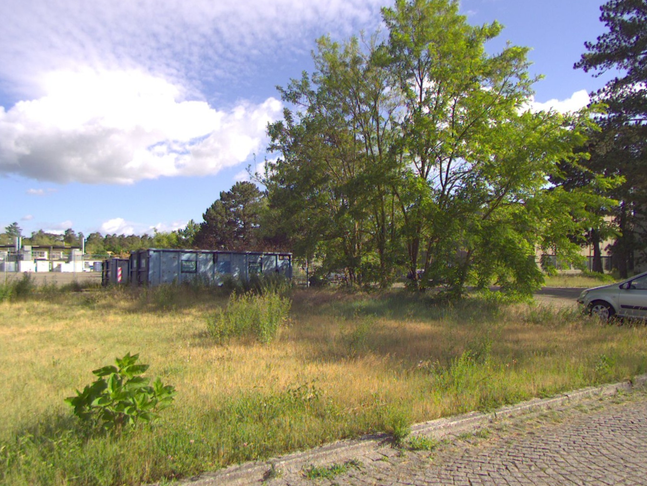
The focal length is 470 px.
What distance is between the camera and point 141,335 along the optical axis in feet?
29.6

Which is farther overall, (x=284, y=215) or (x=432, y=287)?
(x=284, y=215)

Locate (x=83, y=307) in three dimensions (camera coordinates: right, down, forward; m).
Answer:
(-6.61, 1.71, 12.48)

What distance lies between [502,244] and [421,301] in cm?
257

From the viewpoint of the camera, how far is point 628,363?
7187 mm

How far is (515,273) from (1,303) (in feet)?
45.7

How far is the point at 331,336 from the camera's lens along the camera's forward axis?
8630 mm

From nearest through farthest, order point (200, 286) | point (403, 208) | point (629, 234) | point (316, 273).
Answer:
point (403, 208) < point (200, 286) < point (316, 273) < point (629, 234)

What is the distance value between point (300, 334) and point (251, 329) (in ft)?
3.21

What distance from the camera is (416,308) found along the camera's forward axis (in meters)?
12.6

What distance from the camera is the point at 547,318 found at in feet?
38.9

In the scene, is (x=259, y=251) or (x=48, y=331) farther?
(x=259, y=251)

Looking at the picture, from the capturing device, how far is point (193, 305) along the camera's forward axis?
13193 millimetres

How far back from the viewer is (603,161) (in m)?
26.7

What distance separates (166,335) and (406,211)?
9557mm

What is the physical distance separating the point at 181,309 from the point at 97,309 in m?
2.14

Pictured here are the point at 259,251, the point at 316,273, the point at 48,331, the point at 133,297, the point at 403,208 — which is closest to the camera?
the point at 48,331

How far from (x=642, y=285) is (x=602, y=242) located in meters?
43.8

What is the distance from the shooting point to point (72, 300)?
1365cm

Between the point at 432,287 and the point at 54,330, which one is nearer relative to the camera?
the point at 54,330

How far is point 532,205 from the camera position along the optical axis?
12.6 m

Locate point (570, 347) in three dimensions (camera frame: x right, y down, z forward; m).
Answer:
(3.79, 1.57, 7.63)

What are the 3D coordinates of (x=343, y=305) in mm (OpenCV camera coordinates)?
(527, 1663, 13195)
